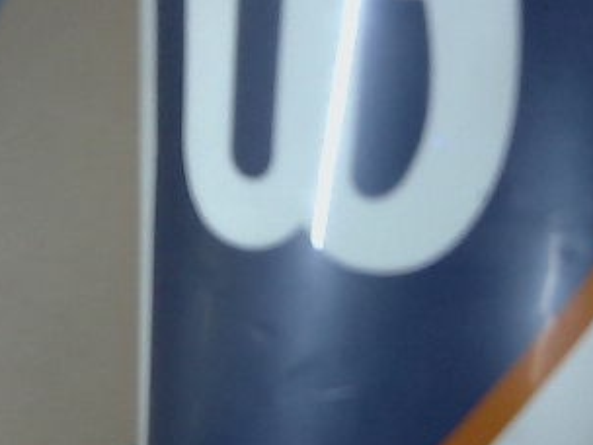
### So how far away from us is the spot at column 350, row 59 in this picture (cm)? Digits only.
8.9

### Please compare the spot at column 416, row 77 and the spot at column 96, row 412 and say which is nearer to the camera.
spot at column 416, row 77

### the depth at the spot at column 549, row 20 (cm)? Digits only.
8.6

